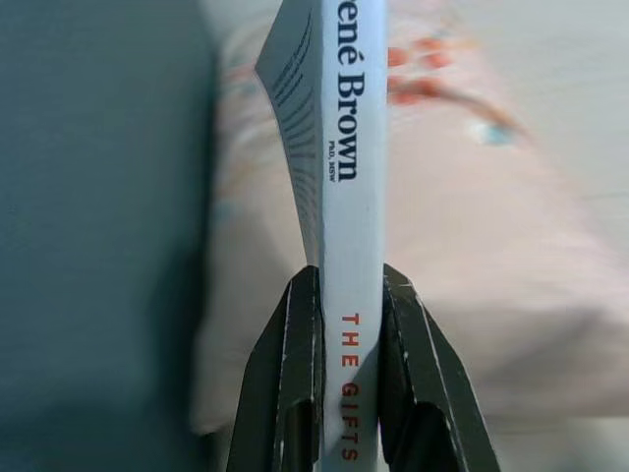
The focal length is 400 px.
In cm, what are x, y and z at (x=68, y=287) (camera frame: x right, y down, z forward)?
(-16.4, 3.5, 26.3)

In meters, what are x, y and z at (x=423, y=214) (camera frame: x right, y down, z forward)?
(0.083, -0.016, 0.324)

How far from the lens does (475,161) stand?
1.179ft

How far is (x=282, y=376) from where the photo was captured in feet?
0.224

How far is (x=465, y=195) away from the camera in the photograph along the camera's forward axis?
33.4 cm

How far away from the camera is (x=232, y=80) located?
0.530 metres

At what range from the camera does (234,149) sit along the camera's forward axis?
43.6cm

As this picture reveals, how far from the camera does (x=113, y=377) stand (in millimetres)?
297

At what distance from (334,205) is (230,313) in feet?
0.873

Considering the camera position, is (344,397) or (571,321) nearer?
(344,397)

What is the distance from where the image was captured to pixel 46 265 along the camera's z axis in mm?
246

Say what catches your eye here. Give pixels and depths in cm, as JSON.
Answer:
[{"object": "white book", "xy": [348, 177], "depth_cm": 7.3}]

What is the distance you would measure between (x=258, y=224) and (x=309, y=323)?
11.10 inches

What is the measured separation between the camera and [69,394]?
0.249 metres

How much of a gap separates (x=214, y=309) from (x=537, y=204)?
27.9 cm

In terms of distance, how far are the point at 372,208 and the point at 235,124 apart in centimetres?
41.7

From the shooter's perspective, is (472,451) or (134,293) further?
(134,293)

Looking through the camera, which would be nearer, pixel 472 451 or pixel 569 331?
pixel 472 451
